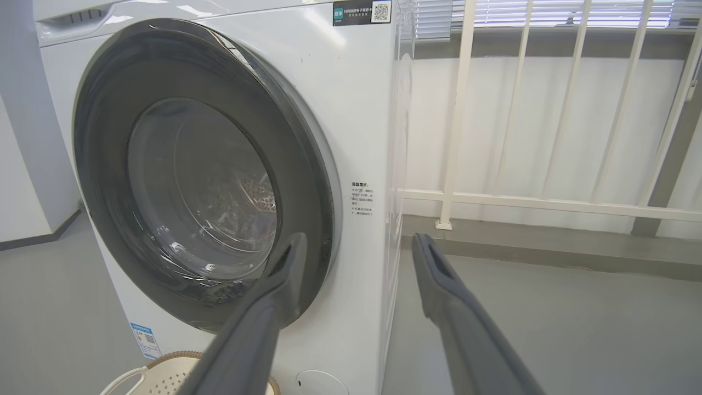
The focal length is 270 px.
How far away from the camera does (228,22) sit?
1.072ft

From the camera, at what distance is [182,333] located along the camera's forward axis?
53.3cm

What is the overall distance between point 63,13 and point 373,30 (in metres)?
0.486

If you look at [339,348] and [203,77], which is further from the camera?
[339,348]

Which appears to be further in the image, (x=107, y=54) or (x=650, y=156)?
(x=650, y=156)

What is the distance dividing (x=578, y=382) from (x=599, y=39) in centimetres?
102.6

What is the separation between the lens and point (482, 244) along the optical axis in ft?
3.450

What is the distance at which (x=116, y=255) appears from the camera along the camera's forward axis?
46.5cm

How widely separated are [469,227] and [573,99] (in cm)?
60.0

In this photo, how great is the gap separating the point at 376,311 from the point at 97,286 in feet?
3.387

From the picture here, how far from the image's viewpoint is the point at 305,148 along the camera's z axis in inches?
12.27

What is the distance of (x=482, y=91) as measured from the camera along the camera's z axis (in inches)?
38.19

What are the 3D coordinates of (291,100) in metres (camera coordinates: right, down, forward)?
(-0.069, -0.113, 0.309)

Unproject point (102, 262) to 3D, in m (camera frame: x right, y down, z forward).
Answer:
(-0.971, 0.253, 1.005)

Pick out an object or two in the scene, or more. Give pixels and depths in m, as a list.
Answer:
- door (307, 165): 0.315 m

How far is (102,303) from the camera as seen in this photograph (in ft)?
2.640

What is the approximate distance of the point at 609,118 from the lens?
91.3cm

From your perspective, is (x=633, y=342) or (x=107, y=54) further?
(x=633, y=342)
